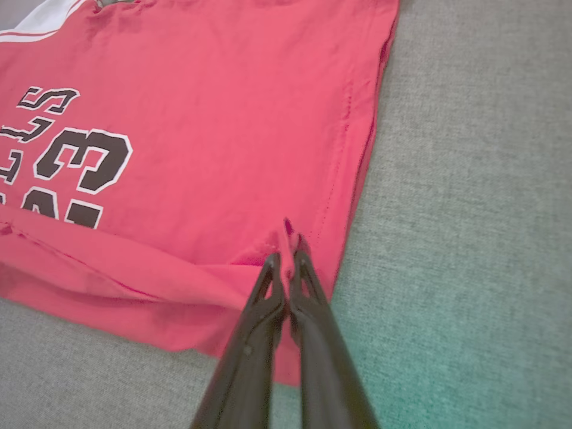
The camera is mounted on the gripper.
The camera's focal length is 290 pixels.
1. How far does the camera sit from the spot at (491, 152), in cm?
13.0
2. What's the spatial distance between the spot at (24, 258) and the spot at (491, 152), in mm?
253
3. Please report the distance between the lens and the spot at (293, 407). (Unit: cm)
11.3
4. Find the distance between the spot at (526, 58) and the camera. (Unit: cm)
14.6
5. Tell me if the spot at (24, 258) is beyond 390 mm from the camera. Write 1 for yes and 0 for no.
0
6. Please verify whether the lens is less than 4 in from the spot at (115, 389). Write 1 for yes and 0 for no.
0
